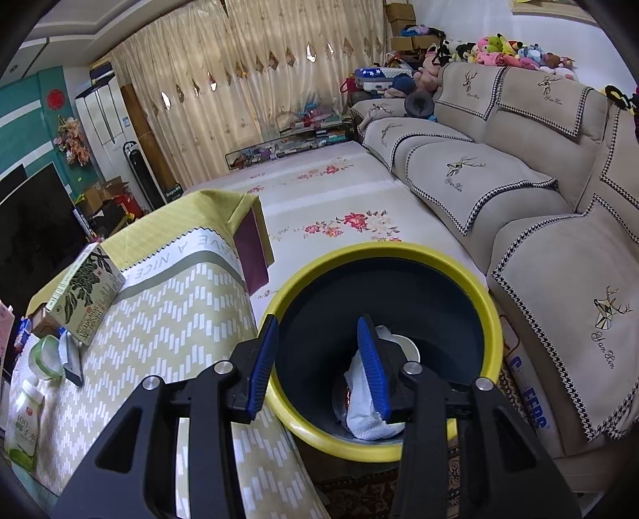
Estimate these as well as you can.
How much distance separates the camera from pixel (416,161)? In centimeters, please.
Somewhere near 104.8 centimeters.
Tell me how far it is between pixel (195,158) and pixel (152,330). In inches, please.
The distance is about 110.3 inches.
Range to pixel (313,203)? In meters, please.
Around 1.357 meters.
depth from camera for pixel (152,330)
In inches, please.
Estimated at 7.6 inches.
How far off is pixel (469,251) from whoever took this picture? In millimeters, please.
Maybe 792 millimeters.
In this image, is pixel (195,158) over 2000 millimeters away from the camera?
Yes.
